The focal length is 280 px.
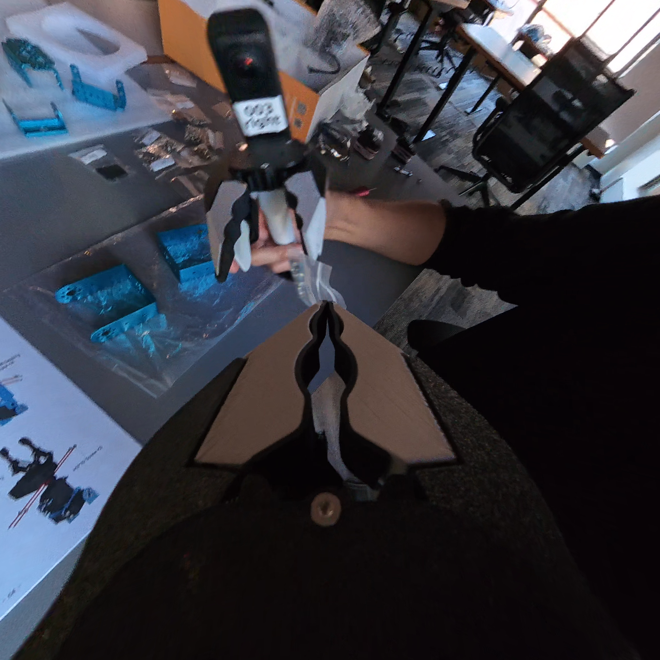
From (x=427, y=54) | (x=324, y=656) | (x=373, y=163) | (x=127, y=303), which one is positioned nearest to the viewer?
(x=324, y=656)

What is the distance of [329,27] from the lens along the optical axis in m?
0.569

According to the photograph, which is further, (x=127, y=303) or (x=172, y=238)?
(x=172, y=238)

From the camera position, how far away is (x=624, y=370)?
0.243m

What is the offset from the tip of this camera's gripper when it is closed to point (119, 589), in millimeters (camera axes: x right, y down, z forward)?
(-32, 54, -111)

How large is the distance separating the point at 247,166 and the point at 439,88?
4.366 meters

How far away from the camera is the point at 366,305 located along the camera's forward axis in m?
0.429

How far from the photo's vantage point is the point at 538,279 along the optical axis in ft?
1.166

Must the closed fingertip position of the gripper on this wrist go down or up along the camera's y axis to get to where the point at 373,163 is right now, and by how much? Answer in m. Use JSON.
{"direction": "up", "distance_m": 0.352}

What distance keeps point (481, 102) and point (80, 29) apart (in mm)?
4406

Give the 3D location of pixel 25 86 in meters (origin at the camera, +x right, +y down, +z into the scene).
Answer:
(-0.390, -0.312, 0.355)

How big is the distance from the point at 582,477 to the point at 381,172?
0.606m

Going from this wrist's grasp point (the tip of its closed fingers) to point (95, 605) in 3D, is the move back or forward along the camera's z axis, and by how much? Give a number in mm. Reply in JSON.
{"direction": "back", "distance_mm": 112}

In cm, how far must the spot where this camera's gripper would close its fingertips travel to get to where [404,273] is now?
37.4

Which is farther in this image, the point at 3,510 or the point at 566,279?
the point at 566,279

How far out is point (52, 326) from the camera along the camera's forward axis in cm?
26.4

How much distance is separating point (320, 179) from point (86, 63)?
44.9cm

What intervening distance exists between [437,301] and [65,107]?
5.398 feet

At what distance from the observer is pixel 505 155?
1904mm

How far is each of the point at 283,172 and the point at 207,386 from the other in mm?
219

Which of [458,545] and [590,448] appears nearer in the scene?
[458,545]

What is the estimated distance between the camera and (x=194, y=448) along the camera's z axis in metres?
0.066

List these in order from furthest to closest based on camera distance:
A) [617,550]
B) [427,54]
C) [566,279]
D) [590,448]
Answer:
[427,54] → [566,279] → [590,448] → [617,550]

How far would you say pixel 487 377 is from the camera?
0.345 m

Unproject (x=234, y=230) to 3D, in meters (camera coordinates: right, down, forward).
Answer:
(-0.073, -0.076, 0.213)

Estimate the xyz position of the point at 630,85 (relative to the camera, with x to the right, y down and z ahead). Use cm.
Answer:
(425.5, -345.7, 391.9)

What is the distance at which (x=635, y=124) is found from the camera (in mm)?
4100
